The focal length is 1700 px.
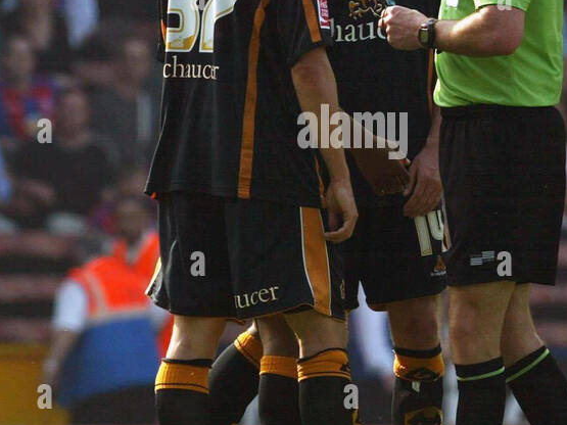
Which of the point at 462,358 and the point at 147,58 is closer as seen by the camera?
the point at 462,358

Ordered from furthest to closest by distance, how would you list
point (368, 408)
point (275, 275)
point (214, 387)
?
point (368, 408) → point (214, 387) → point (275, 275)

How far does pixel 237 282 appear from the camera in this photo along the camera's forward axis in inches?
199

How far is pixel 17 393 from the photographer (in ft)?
42.0

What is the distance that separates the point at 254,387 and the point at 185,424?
94 centimetres

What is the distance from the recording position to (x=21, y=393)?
12.8 m

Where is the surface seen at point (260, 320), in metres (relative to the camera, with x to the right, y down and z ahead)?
(-0.07, 0.34, 5.34)

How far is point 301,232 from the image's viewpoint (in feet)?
16.7

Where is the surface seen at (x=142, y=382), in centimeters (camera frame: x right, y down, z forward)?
(-104, 126, 1268)

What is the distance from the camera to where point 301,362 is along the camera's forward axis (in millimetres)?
5164

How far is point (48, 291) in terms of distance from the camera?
14.1 metres

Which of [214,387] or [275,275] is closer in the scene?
[275,275]

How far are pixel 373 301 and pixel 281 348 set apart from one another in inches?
18.1

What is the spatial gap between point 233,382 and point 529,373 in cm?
115

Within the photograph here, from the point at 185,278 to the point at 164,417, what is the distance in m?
0.42

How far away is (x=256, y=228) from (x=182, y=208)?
0.27 meters

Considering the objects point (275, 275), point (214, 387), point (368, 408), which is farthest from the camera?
point (368, 408)

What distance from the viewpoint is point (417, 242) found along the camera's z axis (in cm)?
580

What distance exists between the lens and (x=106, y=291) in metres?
13.0

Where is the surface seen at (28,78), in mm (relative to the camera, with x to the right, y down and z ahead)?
(-2184, -1151, 14636)

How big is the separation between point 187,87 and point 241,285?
2.15ft

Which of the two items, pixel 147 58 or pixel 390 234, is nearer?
pixel 390 234

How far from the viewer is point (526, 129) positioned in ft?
17.6
